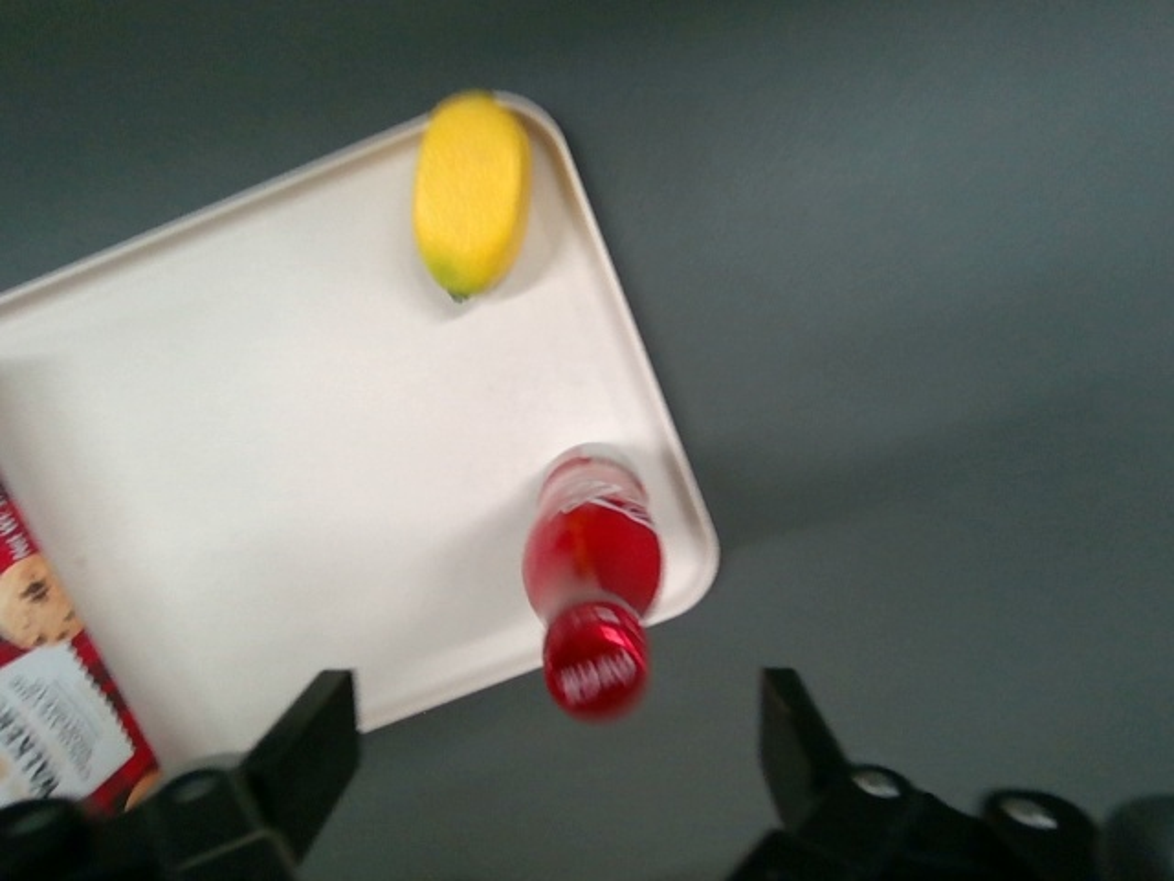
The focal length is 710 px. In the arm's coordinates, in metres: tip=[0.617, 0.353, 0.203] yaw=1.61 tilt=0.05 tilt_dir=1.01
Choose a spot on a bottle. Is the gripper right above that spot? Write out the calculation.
Bottle: at (593, 546)
Spot straight below the gripper: (555, 604)
Offset right in the picture ≈ 0.012 m
Offset up in the picture ≈ 0.003 m
Picture right, in the arm's axes = (cos(yaw), sin(yaw)) = (cos(1.61), sin(1.61)) = (-0.039, 0.999)
Picture up, in the arm's axes = (-sin(yaw), cos(yaw)) = (-0.999, -0.039)
Move = offset right × picture right + offset up × picture up = 0.012 × (-0.039, 0.999) + 0.003 × (-0.999, -0.039) = (-0.003, 0.012) m
Target = tip + move = (0.617, 0.353) + (-0.003, 0.012) = (0.614, 0.365) m
Distance to move = √((-0.003)² + 0.012²) = 0.012 m
Lined up (within 0.02 m)? 0.012 < 0.02, so yes
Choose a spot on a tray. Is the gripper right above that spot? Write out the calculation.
Tray: at (276, 454)
Spot straight below the gripper: (555, 604)
Offset right in the picture ≈ -0.146 m
Offset up in the picture ≈ 0.019 m
Picture right, in the arm's axes = (cos(yaw), sin(yaw)) = (cos(1.61), sin(1.61)) = (-0.039, 0.999)
Picture up, in the arm's axes = (-sin(yaw), cos(yaw)) = (-0.999, -0.039)
Move = offset right × picture right + offset up × picture up = -0.146 × (-0.039, 0.999) + 0.019 × (-0.999, -0.039) = (-0.013, -0.147) m
Target = tip + move = (0.617, 0.353) + (-0.013, -0.147) = (0.604, 0.206) m
Distance to move = √((-0.013)² + (-0.147)²) = 0.148 m
Lined up (within 0.02 m)? 0.148 ≥ 0.02, so no
